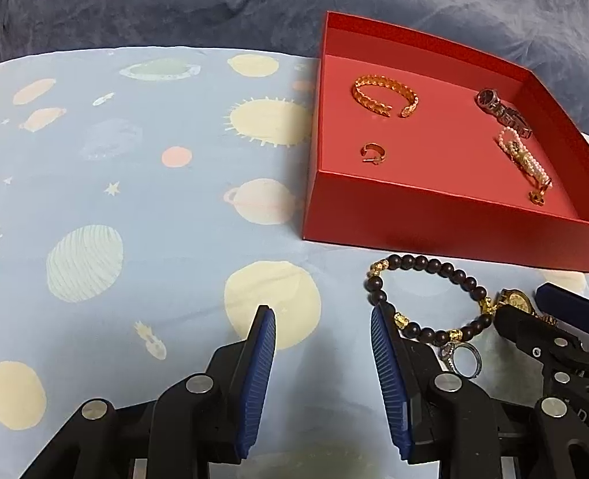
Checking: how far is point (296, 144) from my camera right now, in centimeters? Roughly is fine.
24 cm.
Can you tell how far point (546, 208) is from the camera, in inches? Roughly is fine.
9 in.
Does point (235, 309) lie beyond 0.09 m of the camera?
Yes.
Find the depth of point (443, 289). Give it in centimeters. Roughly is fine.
18 cm.
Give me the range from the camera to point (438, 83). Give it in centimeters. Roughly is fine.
33 cm.
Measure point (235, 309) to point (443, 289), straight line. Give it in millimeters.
110 mm.
